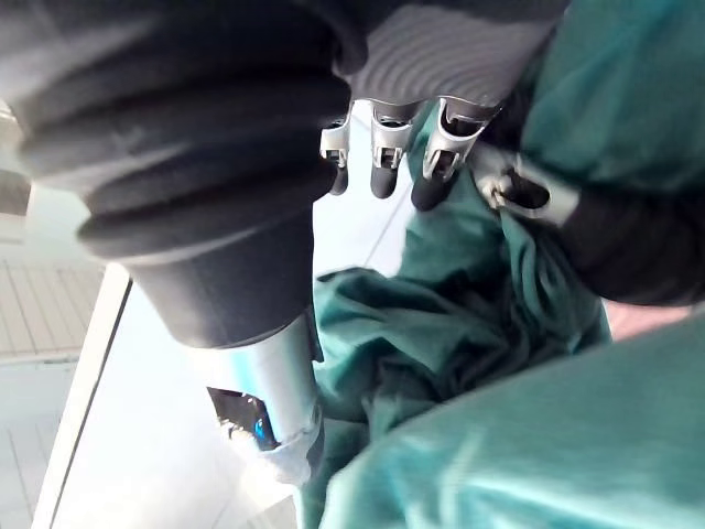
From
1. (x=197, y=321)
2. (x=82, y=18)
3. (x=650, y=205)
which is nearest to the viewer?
(x=82, y=18)

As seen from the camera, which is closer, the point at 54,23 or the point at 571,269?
the point at 54,23

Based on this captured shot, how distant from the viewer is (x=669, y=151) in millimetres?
124

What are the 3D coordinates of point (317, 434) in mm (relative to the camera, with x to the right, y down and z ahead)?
(-8, 46, 97)

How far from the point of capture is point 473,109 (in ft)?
0.332

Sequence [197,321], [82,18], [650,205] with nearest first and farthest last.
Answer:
[82,18] → [197,321] → [650,205]

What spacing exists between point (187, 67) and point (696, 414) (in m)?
0.132

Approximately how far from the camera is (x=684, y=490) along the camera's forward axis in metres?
0.078

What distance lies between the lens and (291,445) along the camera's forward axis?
0.090 metres

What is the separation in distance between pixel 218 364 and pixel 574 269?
0.133 m

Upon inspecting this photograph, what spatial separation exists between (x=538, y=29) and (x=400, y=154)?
8.1 centimetres

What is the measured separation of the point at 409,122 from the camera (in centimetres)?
12.3

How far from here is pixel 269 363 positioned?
7.8 centimetres

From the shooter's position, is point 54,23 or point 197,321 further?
point 197,321

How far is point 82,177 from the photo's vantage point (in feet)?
0.163

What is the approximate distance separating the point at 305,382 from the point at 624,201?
0.132 m

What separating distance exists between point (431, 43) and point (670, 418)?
0.111 meters

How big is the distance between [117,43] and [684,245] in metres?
0.169

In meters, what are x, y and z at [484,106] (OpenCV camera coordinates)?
(0.040, -0.049, 0.095)

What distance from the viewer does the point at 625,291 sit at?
0.408ft

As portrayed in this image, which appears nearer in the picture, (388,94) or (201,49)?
(201,49)

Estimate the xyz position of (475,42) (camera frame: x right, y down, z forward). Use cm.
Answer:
(2.5, -4.5, 6.4)

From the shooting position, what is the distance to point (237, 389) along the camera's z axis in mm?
80
